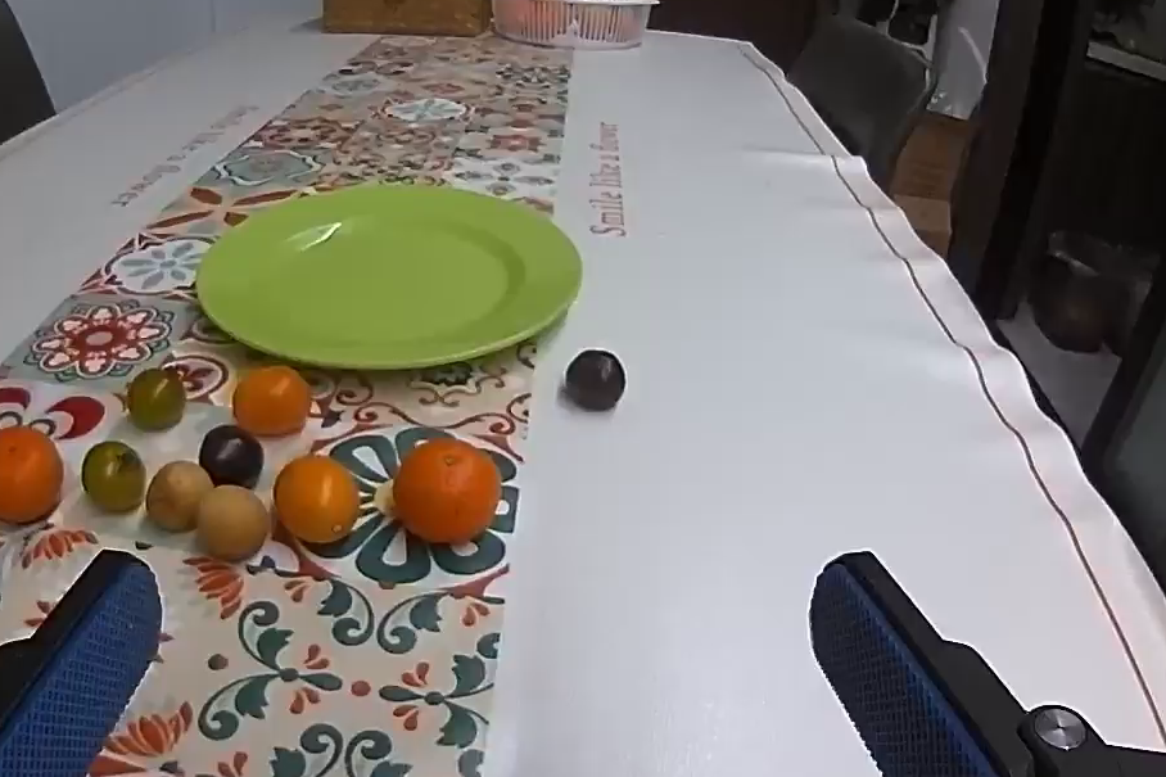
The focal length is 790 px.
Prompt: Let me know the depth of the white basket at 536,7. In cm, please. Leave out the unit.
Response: 107.2

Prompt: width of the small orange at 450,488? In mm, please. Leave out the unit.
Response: 39

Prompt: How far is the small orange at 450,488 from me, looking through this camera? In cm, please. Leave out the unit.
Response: 28.0

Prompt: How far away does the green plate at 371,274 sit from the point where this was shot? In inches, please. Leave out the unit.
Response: 18.4

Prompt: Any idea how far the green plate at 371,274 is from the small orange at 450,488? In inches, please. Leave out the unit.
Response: 8.4

